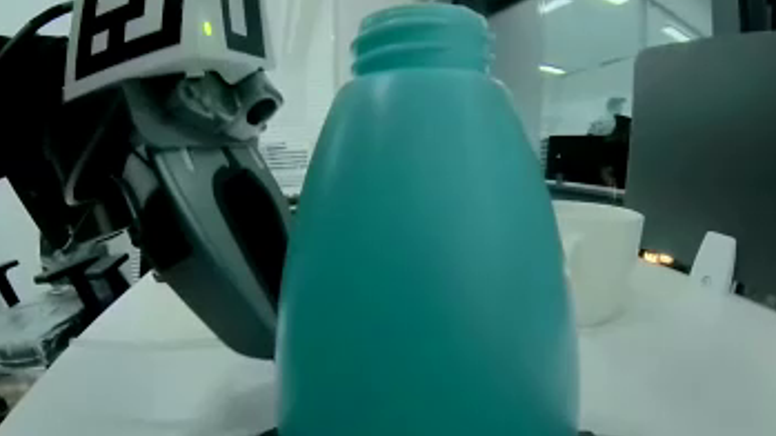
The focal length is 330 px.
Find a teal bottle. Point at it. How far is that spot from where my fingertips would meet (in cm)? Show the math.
Where the fingertips would meet: at (406, 429), depth ≈ 10.7 cm
Teal bottle: at (428, 343), depth ≈ 5.3 cm
Forward = object depth − fingertip depth = 5.3 − 10.7 = -5.4 cm
Right of the fingertips ≈ 0.7 cm
Down from the fingertips ≈ -4.1 cm
Straight-line distance = √(forward² + right² + down²) = √((-5.4)² + 0.7² + (-4.1)²) = 6.8 cm
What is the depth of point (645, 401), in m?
0.151
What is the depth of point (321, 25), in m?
1.372
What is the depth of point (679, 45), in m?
0.261
